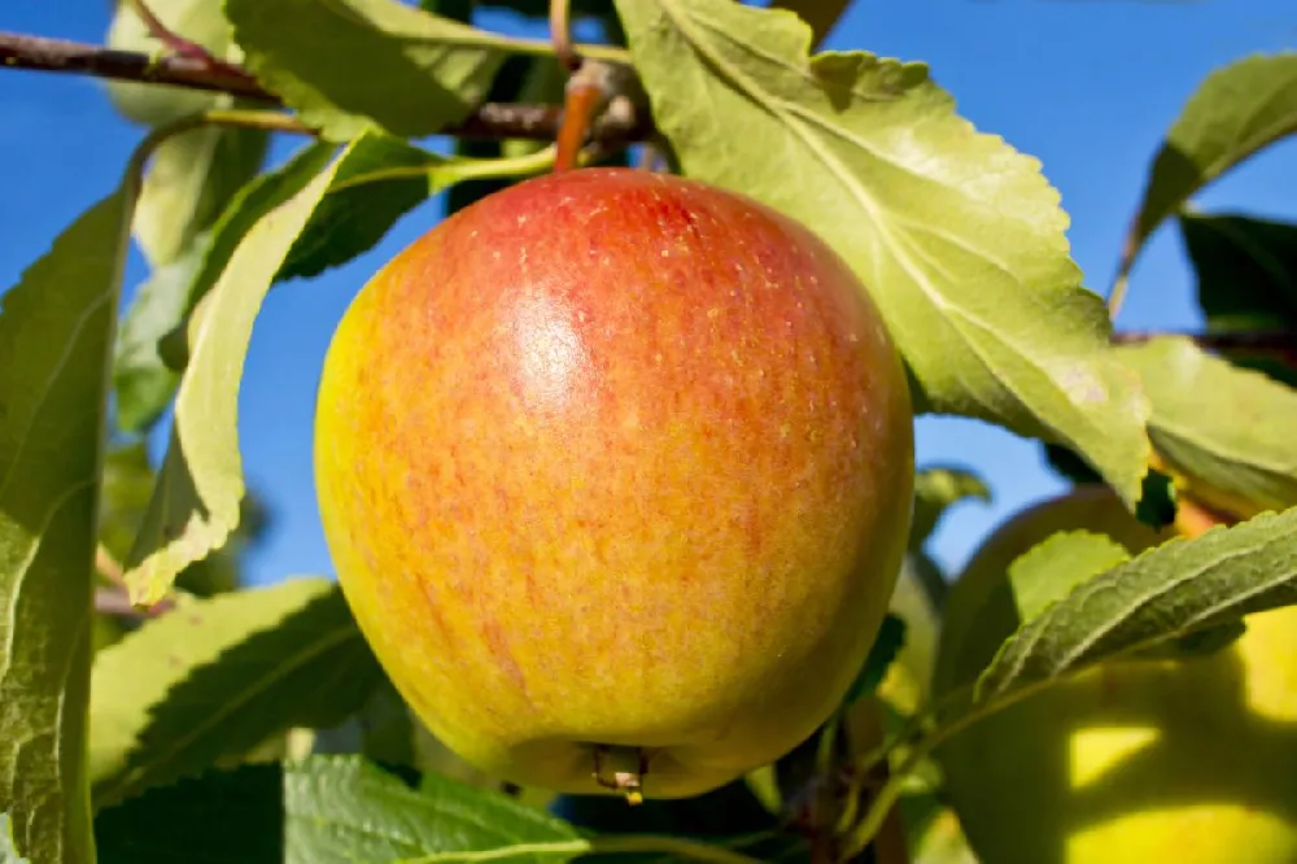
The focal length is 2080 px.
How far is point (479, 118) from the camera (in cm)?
29.0
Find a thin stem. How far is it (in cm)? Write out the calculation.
Pixel: (461, 170)
Opposite edges: (331, 188), (551, 160)
Span in the image = sqrt((551 - 331)**2 + (188 - 160)**2) = 222 px
Physical span ~ 3.0 cm
Distance = focal length * physical span / span in the image = 2080 * 3.0 / 222 = 28.1 cm
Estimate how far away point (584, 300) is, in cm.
23.1
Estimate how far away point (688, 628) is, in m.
0.23
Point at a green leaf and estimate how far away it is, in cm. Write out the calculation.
Pixel: (215, 406)
Opposite edges: (153, 601), (305, 161)
Span in the image = sqrt((305 - 153)**2 + (601 - 161)**2) = 466 px
Physical span ~ 5.7 cm
Distance = focal length * physical span / span in the image = 2080 * 5.7 / 466 = 25.4 cm
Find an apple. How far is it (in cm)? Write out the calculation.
Pixel: (616, 480)
Opposite edges: (564, 174), (668, 797)
Span in the image = sqrt((668 - 564)**2 + (797 - 174)**2) = 632 px
Physical span ~ 7.0 cm
Distance = focal length * physical span / span in the image = 2080 * 7.0 / 632 = 23.0 cm
